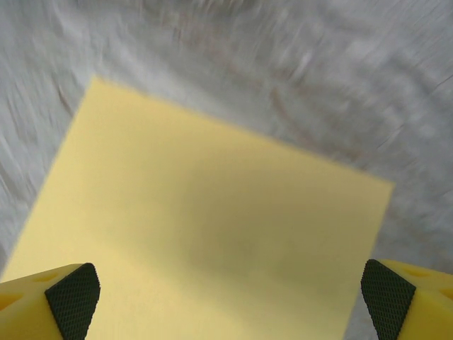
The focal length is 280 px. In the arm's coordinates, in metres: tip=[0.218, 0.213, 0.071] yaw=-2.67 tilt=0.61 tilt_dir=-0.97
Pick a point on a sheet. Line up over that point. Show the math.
Sheet: at (212, 220)
Where the gripper would land: (239, 252)
Gap right in the picture ≈ -0.015 m
Gap up in the picture ≈ 0.018 m
Picture right, in the arm's axes = (cos(yaw), sin(yaw)) = (cos(-2.67), sin(-2.67)) = (-0.891, -0.454)
Picture up, in the arm's axes = (-sin(yaw), cos(yaw)) = (0.454, -0.891)
Move = gap right × picture right + gap up × picture up = -0.015 × (-0.891, -0.454) + 0.018 × (0.454, -0.891) = (0.022, -0.009) m
New position = tip + move = (0.218, 0.213) + (0.022, -0.009) = (0.240, 0.204) m
Length of the move = √(0.022² + (-0.009)²) = 0.024 m
Already lined up (within 0.02 m)? 0.024 ≥ 0.02, so no
